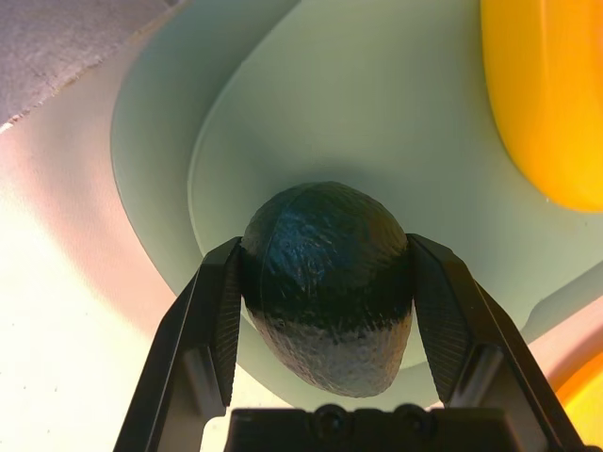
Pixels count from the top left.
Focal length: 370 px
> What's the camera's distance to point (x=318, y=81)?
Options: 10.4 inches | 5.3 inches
5.3 inches
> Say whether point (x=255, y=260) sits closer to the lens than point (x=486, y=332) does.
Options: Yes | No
No
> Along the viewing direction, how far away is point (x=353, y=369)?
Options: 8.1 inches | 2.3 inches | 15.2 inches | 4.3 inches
4.3 inches
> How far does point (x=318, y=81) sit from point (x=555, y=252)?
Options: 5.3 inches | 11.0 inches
5.3 inches
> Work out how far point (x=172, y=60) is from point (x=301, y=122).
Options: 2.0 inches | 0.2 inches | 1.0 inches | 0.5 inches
2.0 inches
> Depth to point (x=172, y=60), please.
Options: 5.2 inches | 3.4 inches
5.2 inches
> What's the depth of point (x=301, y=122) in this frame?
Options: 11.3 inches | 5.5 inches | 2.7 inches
5.5 inches
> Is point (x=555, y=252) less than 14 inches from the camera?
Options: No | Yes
Yes
